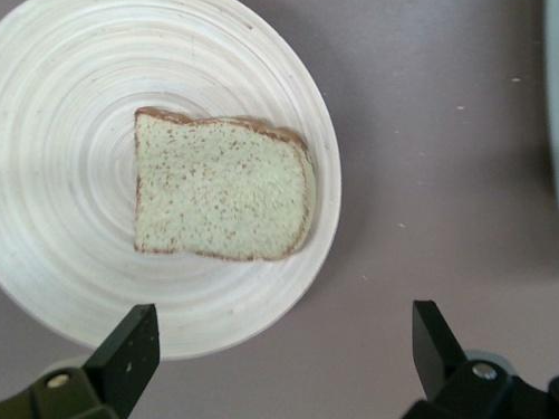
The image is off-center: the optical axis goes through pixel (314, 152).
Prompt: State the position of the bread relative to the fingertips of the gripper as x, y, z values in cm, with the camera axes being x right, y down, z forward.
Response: [-5.5, -3.5, 16.8]

